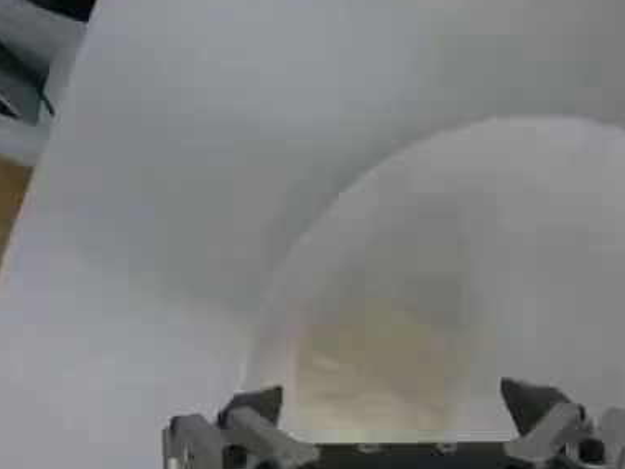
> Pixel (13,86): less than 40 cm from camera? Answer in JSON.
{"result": false}
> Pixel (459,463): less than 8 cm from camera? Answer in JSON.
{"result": false}
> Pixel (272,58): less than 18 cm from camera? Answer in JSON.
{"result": false}
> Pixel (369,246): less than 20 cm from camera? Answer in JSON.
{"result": false}
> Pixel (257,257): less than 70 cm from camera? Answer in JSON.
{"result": true}
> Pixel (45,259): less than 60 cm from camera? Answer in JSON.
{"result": true}
